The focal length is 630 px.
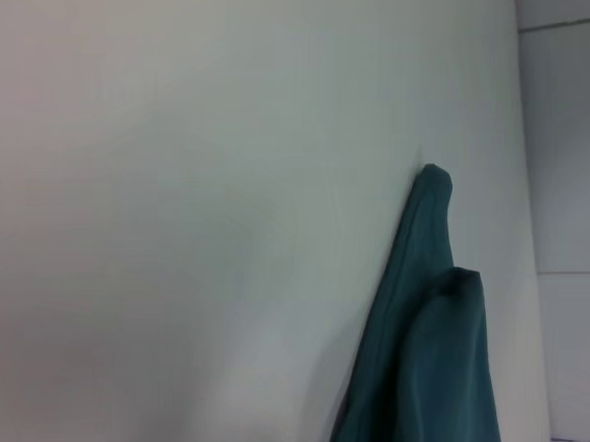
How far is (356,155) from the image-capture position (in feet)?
0.87

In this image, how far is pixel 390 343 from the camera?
10.78 inches

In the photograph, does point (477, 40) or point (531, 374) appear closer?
point (477, 40)

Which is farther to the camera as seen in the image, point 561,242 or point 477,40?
point 561,242

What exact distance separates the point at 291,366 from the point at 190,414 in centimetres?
5.6

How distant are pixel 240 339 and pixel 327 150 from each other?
0.298 ft

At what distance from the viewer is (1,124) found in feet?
0.33

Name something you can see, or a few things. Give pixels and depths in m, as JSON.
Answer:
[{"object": "shirt", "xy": [433, 353], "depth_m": 0.275}]

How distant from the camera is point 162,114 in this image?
141mm

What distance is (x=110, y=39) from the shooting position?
12.6 cm

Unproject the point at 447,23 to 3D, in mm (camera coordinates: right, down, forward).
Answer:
(108, -140, 455)

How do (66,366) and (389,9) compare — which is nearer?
(66,366)

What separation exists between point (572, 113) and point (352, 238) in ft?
2.43

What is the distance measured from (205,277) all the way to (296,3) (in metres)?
0.11

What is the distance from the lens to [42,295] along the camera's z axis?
108 millimetres

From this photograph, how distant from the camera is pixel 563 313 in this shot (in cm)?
104.5

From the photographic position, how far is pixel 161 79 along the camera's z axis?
0.14m

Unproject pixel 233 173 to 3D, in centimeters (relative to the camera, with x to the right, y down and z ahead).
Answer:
(-1.6, -1.3, 16.8)
